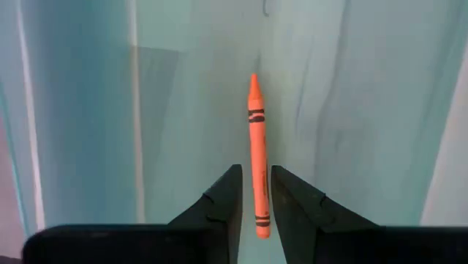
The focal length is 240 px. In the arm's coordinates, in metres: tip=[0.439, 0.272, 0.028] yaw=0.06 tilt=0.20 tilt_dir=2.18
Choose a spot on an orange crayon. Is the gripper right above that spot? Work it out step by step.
Orange crayon: pixel (256, 149)
Going straight down, the gripper lands at: (258, 163)
Offset right in the image ≈ -0.002 m
Offset up in the image ≈ 0.008 m
Image right, in the arm's axes = (cos(yaw), sin(yaw)) = (cos(0.06), sin(0.06)) = (0.998, 0.060)
Image up, in the arm's axes = (-sin(yaw), cos(yaw)) = (-0.060, 0.998)
Move = offset right · image right + offset up · image up = -0.002 · (0.998, 0.060) + 0.008 · (-0.060, 0.998) = (-0.002, 0.008) m
New position = tip + move = (0.439, 0.272) + (-0.002, 0.008) = (0.437, 0.280) m
Distance to move = √((-0.002)² + 0.008²) = 0.008 m
Lined up (within 0.02 m)? 0.008 < 0.02, so yes
